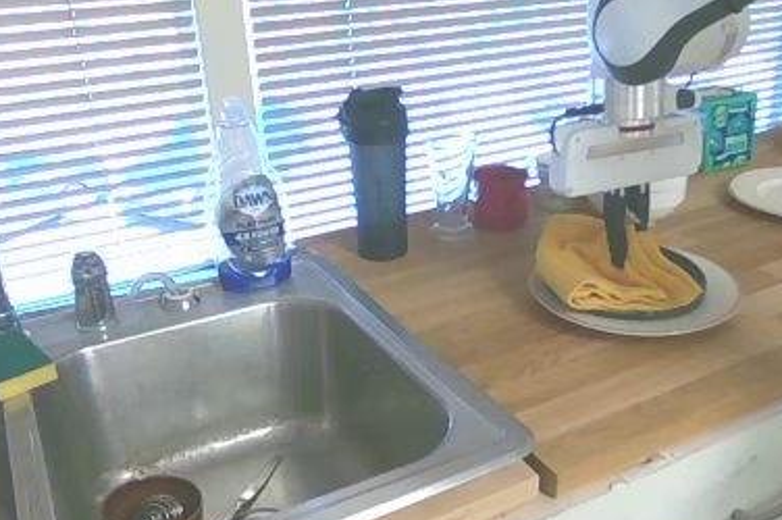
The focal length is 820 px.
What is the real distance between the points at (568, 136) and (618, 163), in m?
0.076
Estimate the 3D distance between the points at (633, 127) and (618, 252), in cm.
15.5
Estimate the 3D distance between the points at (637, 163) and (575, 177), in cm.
8.6
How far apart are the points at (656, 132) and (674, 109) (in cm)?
3.4
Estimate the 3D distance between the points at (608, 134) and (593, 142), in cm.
1.9
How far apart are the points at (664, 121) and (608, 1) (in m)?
0.206
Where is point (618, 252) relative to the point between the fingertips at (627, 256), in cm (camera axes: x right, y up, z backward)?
-1.2, 0.5, 0.6
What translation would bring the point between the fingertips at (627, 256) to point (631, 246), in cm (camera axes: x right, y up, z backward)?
0.3, 1.2, 0.7
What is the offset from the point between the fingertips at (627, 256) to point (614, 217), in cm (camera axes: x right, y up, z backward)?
-2.1, 4.6, 2.7
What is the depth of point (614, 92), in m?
0.897
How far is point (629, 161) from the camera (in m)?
0.938
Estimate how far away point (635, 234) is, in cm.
97.8
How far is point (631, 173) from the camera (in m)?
0.944
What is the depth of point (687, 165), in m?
0.976
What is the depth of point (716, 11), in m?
0.713
